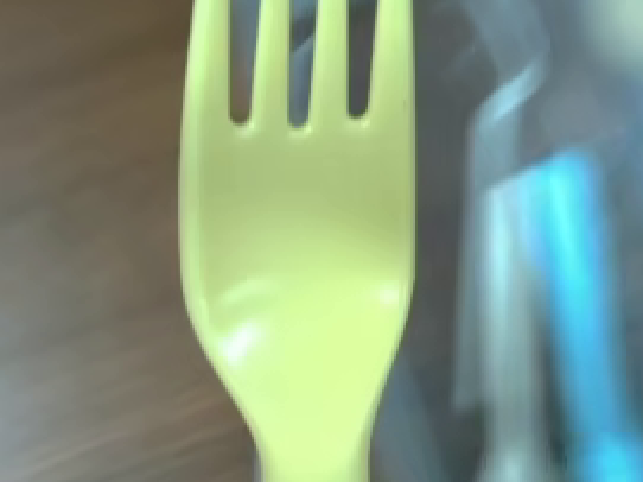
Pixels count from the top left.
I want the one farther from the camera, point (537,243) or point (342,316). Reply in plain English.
Between point (537,243) and point (342,316), the more distant from the lens is point (537,243).
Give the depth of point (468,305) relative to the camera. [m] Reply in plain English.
Point (468,305) appears at a camera distance of 0.300 m.
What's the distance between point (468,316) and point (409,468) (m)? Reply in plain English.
The Euclidean distance from point (468,316) to point (409,468) measures 0.063 m.
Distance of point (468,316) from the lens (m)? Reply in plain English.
Point (468,316) has a depth from the camera of 0.300 m.
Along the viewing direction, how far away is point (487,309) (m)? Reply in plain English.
Relative to the camera, point (487,309) sits at a depth of 0.301 m.
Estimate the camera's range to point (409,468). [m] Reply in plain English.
In camera coordinates, point (409,468) has a depth of 0.293 m.
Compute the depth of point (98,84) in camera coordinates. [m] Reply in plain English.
The camera depth at point (98,84) is 0.305 m.
